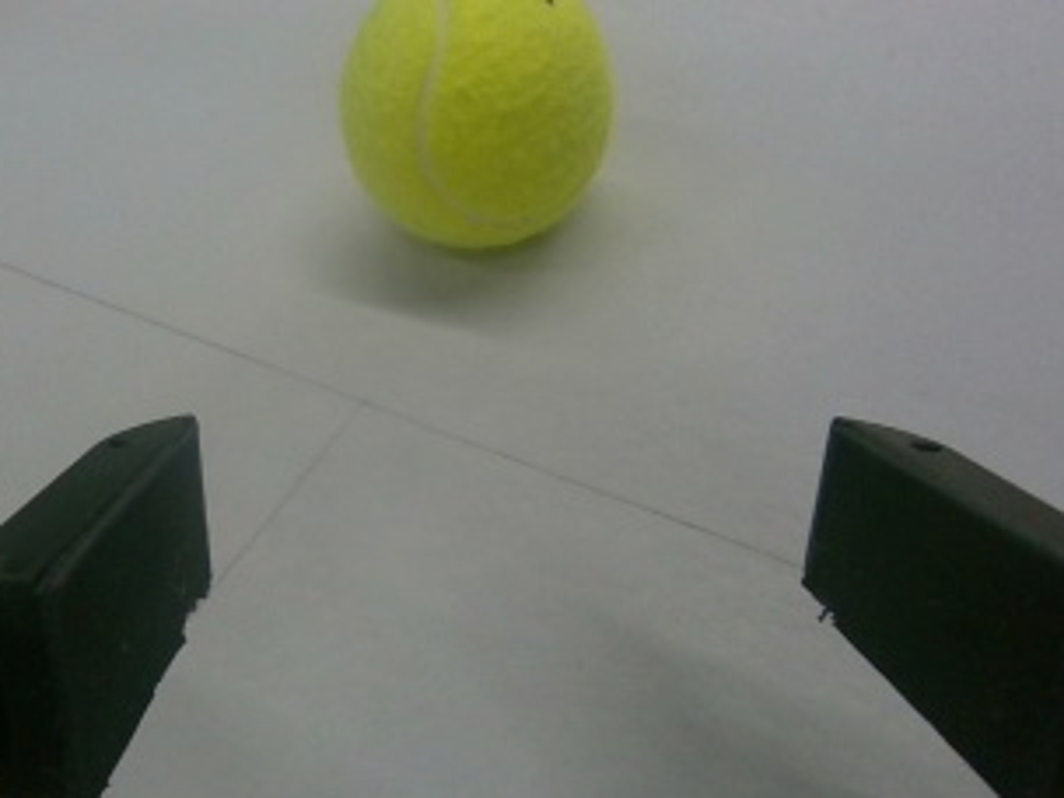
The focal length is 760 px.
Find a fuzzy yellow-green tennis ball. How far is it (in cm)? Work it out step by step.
Pixel: (477, 96)
Edges: (344, 124), (610, 124)
Apparent size = 610 - 344 = 266 px
Actual size ~ 6.1 cm
Depth = focal length * actual size / apparent size = 760 * 6.1 / 266 = 17.4 cm
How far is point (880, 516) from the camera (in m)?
0.083
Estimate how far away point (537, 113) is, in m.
0.162
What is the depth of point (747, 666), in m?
0.127
